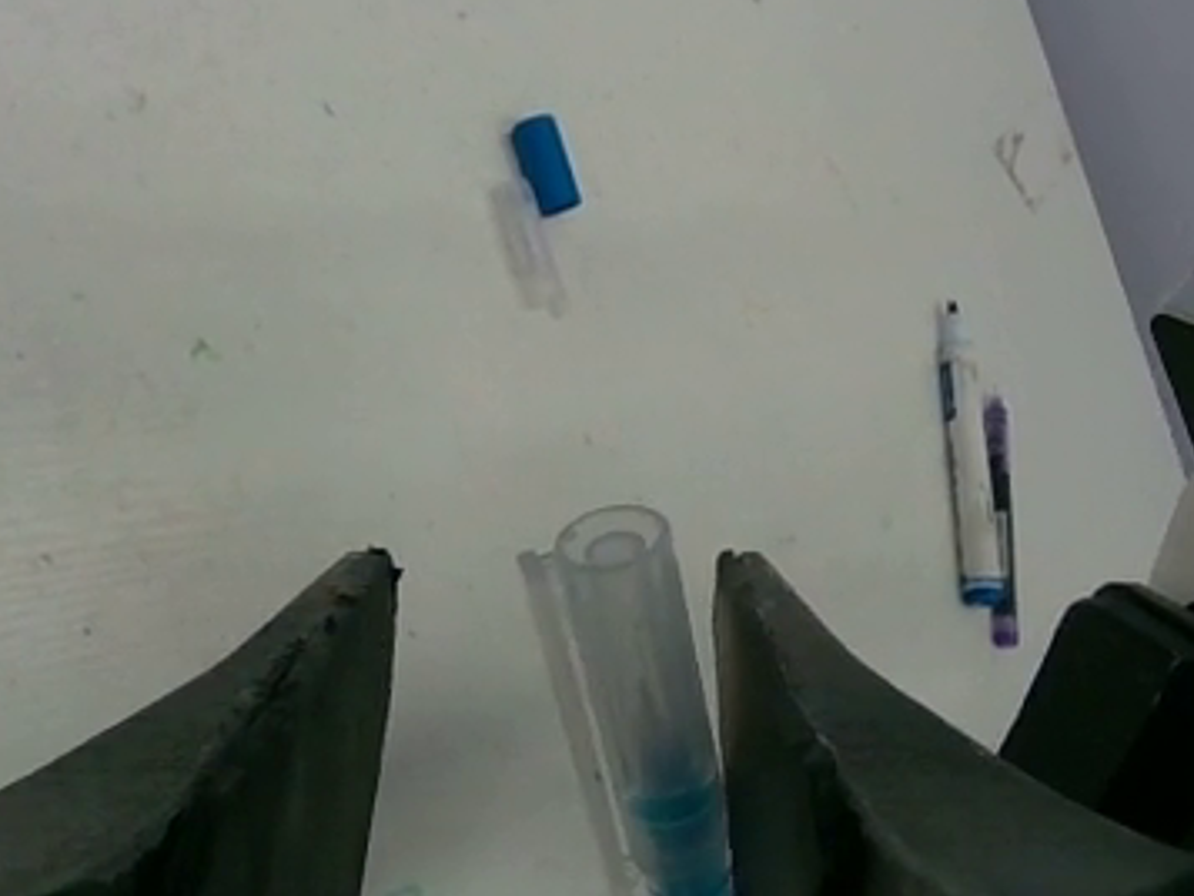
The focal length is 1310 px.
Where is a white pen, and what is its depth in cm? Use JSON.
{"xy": [981, 566], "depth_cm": 53.8}
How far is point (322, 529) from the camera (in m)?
0.340
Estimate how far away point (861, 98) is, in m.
0.607
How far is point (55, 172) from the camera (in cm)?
31.7
